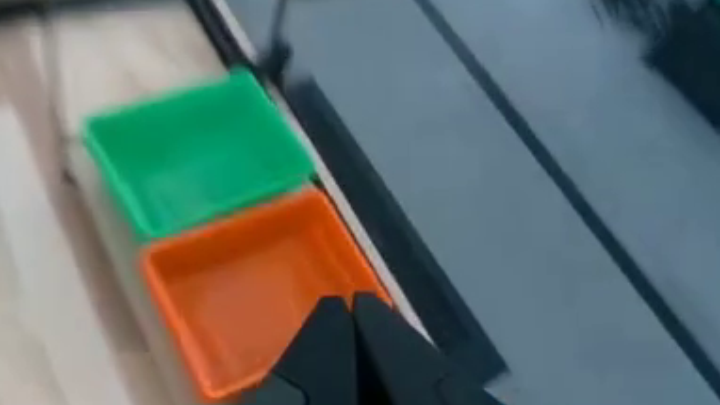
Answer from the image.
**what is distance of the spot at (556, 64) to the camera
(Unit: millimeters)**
2564 mm

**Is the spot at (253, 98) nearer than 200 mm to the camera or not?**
nope

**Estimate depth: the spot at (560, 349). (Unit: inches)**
71.3 in

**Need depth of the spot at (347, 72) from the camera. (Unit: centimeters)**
207.7 cm

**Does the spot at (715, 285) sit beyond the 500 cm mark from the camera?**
nope

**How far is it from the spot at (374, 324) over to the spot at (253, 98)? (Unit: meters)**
0.457 m

